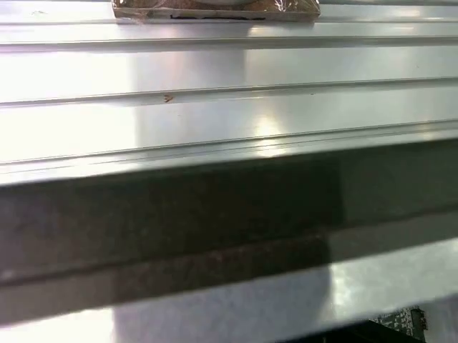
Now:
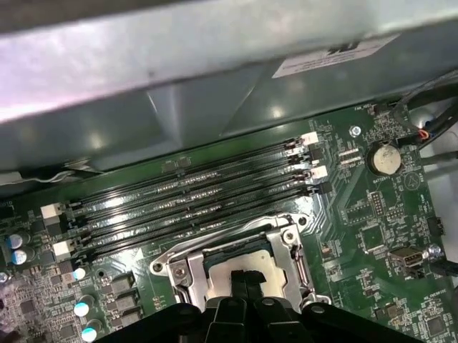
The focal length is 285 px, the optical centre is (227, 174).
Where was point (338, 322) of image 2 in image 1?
on the gripper
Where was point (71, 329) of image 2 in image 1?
out of view
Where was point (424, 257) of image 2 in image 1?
out of view
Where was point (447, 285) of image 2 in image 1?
out of view
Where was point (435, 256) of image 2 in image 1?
out of view
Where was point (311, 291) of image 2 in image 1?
out of view
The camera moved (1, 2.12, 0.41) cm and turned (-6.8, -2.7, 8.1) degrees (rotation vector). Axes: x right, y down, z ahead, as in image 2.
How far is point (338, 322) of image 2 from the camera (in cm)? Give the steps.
Match in image 1: it moves with the camera, so can't triangulate
Depth by eye ≈ 10.0 cm
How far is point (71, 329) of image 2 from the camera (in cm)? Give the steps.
Match in image 1: out of view, so can't triangulate
Depth by eye ≈ 16.2 cm
